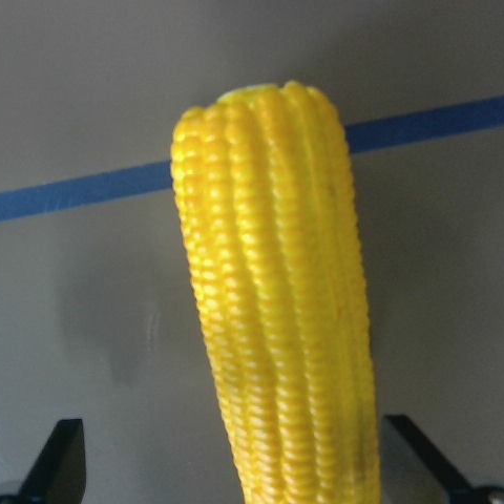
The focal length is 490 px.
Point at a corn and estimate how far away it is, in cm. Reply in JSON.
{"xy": [261, 170], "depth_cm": 12.2}
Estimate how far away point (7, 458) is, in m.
0.186
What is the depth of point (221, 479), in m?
0.185
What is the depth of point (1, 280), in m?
0.175
